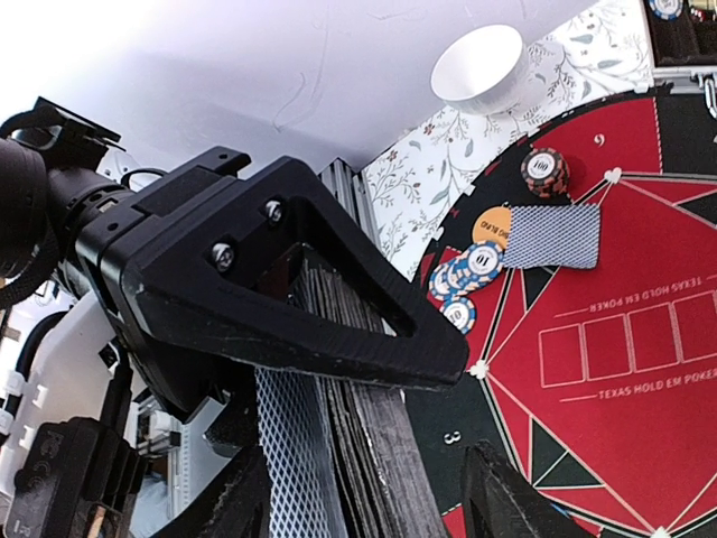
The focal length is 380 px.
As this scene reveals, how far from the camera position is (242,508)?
0.243 ft

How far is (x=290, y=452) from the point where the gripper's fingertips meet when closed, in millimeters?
26

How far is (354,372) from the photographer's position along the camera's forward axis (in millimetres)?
87

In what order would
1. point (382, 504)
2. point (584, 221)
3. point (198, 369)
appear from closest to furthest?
point (382, 504) < point (198, 369) < point (584, 221)

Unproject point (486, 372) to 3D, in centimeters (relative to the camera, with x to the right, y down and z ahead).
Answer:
(10.7, 8.9, 30.2)

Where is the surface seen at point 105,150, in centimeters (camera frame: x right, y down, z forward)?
(-14.7, -6.7, 18.0)

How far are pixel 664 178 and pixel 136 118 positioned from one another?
66.4 centimetres

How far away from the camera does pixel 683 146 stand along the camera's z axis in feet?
0.760

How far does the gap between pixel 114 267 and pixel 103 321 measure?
37 millimetres

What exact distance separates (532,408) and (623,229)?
16.1 centimetres

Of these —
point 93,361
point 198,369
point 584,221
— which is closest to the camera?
point 93,361

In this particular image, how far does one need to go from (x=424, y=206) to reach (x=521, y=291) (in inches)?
6.53

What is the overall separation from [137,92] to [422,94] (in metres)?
0.422

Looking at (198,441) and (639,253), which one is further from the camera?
(198,441)

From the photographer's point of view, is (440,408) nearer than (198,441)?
Yes

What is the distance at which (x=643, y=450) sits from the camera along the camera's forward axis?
19.1cm

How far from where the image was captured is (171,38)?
398mm

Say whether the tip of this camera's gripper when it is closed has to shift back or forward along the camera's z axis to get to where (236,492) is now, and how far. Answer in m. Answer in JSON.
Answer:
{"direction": "back", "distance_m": 0.022}

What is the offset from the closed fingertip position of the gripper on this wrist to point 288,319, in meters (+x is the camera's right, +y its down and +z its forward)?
(-0.017, -0.041, -0.010)

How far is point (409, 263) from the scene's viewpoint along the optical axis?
414 millimetres

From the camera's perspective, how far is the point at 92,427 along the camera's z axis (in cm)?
7.7

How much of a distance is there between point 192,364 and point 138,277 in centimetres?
5.3

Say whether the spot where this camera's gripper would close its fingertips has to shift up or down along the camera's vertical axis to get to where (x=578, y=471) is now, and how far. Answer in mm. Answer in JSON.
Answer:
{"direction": "down", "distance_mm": 95}

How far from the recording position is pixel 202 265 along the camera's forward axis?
0.082 meters

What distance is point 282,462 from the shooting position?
106mm

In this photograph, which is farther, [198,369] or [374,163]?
[374,163]

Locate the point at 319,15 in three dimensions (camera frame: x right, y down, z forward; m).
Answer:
(-0.050, -0.316, 0.407)
